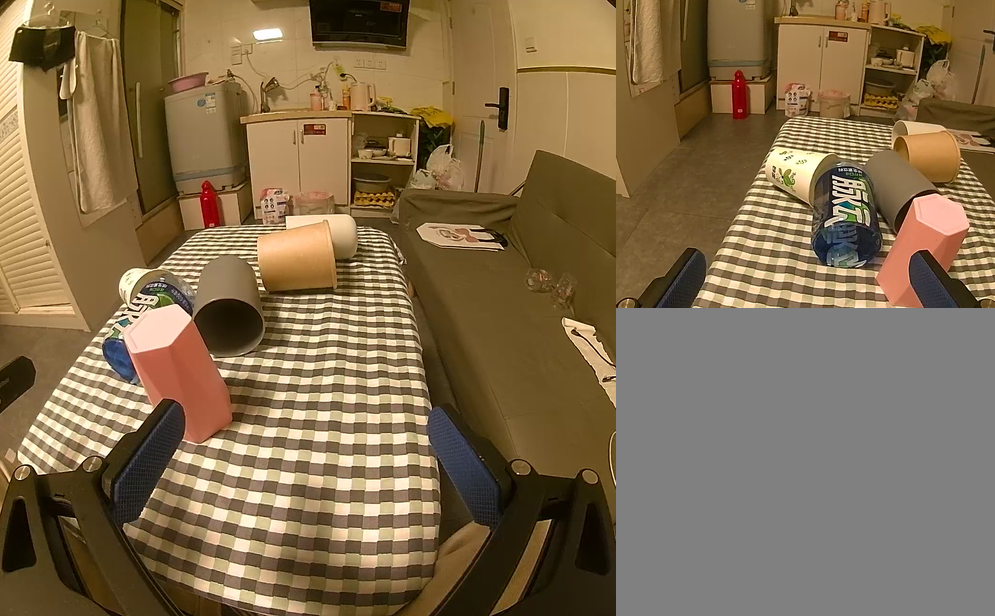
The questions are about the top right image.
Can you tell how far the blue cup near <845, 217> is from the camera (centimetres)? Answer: Roughly 21.1 centimetres from the viewpoint.
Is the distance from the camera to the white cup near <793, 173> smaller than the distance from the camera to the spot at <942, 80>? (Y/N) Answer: Y
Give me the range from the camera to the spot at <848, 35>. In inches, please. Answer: Its depth is about 73.2 inches.
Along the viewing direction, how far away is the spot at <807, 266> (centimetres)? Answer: It's roughly 23.6 centimetres from the lens.
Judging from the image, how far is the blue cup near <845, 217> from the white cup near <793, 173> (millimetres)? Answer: About 108 millimetres.
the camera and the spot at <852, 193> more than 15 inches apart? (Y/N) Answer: N
